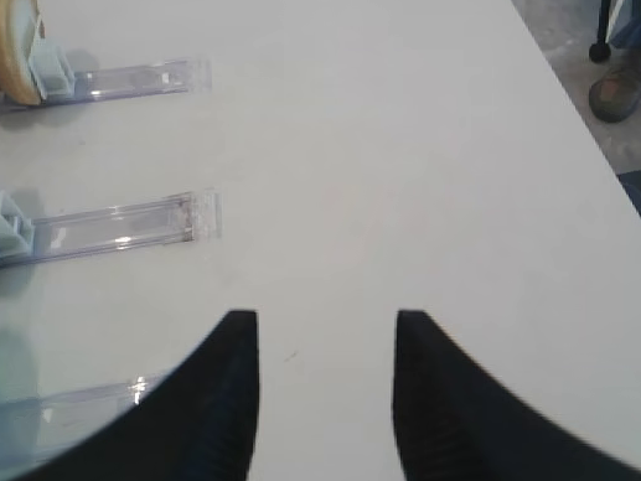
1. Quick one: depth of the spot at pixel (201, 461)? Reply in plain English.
Maybe 71 millimeters.
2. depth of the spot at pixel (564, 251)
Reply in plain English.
Looks like 381 millimeters.
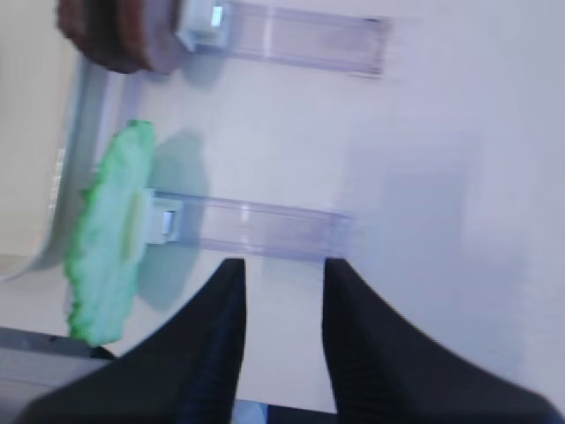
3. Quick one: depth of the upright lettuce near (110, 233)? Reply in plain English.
Maybe 211 millimeters.
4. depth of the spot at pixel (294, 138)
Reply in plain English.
Looks like 283 millimeters.
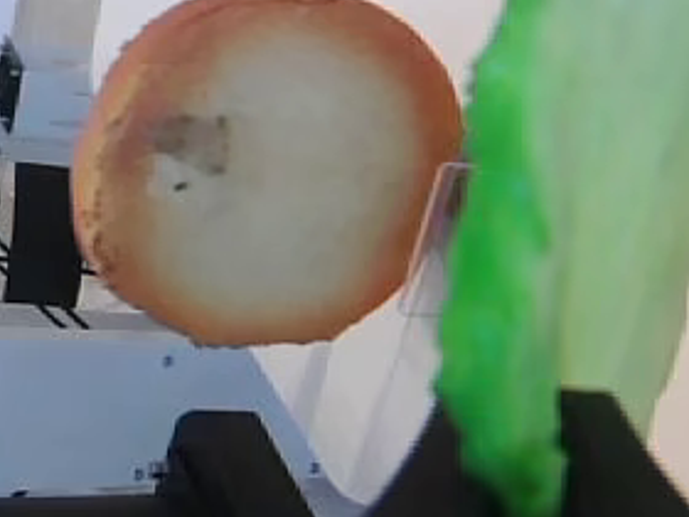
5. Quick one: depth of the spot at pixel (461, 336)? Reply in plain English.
Maybe 106 millimeters.
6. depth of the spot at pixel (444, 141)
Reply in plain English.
Looks like 307 millimeters.
